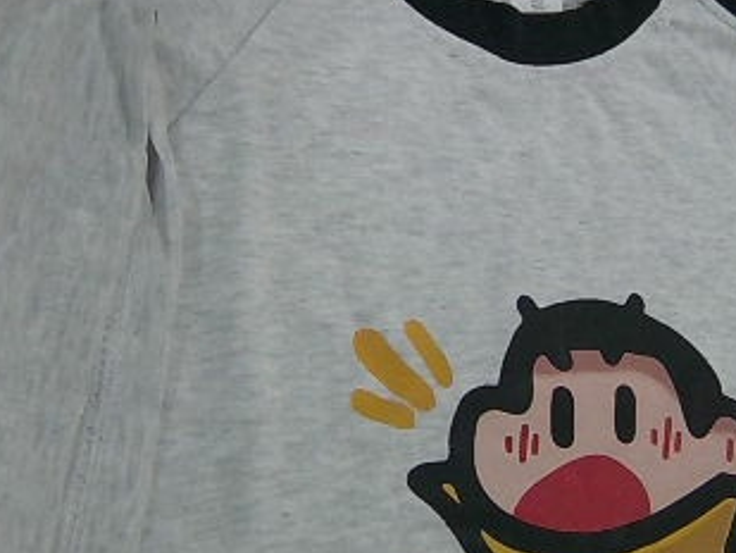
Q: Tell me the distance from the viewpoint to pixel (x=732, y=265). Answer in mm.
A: 427 mm
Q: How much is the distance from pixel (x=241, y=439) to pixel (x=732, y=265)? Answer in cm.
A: 21.8 cm
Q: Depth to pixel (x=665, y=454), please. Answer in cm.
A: 38.3 cm
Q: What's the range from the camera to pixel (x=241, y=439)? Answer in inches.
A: 12.2 in
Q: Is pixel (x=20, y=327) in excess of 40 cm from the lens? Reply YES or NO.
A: NO
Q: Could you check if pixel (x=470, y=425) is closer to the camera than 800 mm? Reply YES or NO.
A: YES
